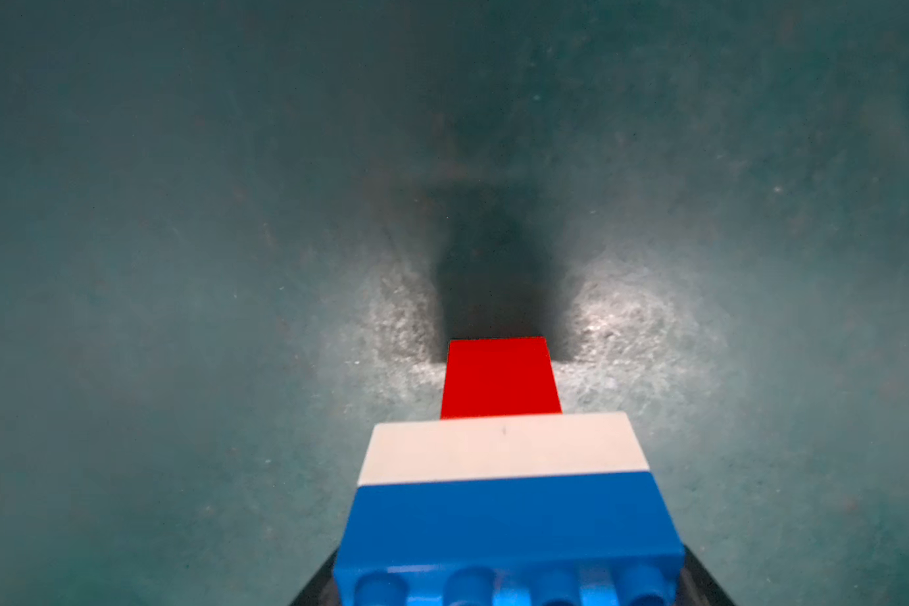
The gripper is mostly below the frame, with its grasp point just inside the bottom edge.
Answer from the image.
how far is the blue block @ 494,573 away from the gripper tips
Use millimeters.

From the fingertips, the distance to the blue block @ 494,573 comes to 23 millimeters.

